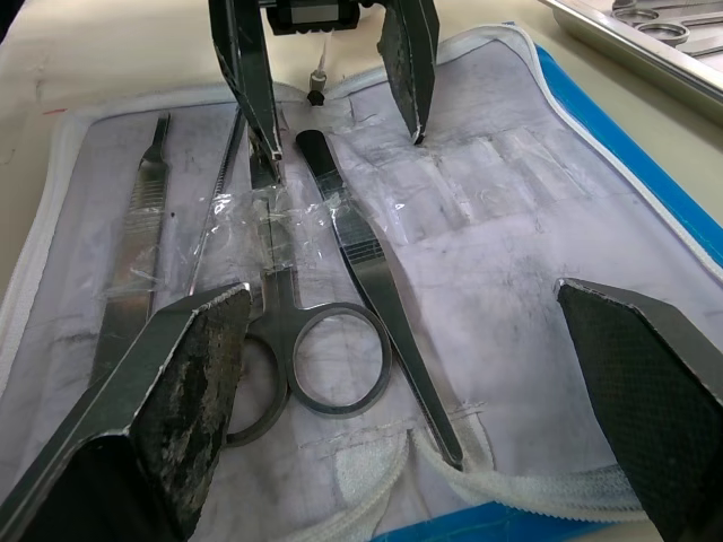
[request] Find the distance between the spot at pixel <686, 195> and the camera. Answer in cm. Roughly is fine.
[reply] 12
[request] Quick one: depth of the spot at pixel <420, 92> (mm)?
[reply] 138
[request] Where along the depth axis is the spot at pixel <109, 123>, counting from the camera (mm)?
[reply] 155
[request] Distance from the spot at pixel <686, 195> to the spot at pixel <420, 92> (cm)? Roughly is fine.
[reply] 8
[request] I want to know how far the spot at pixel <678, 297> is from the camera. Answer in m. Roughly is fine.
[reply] 0.10
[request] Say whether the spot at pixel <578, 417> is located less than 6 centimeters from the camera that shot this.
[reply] no
